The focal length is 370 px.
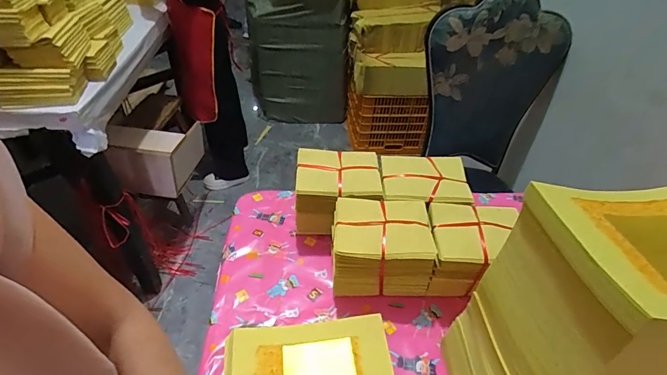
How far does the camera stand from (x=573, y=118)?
1.40 meters

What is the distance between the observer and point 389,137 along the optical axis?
200.8cm

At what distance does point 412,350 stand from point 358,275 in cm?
14.2

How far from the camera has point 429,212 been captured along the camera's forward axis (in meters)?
0.65

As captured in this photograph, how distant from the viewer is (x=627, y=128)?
1.37 m

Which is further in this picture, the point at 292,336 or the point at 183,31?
the point at 183,31

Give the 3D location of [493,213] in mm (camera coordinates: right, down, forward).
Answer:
(281, 46, 655)

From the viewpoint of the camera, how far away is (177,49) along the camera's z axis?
5.305 feet

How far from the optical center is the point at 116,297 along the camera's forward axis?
0.32 meters

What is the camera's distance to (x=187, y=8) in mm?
1452

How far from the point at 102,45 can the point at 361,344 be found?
3.684 feet

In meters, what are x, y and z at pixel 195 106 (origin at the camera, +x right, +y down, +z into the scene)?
(-0.642, -0.374, 1.728)

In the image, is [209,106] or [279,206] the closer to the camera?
[279,206]

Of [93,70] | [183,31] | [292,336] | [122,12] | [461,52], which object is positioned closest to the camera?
[292,336]

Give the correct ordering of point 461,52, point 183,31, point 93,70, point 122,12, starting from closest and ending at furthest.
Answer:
point 93,70
point 461,52
point 122,12
point 183,31

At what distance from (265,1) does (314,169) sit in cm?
154.9

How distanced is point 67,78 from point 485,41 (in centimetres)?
112.2

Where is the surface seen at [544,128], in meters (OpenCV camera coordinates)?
(0.830, -0.233, 1.465)

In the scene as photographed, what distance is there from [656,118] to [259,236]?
1445mm

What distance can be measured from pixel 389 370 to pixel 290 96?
1.88 m

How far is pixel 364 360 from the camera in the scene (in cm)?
54.3

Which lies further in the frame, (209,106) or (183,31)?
(209,106)

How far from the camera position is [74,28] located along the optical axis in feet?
3.13
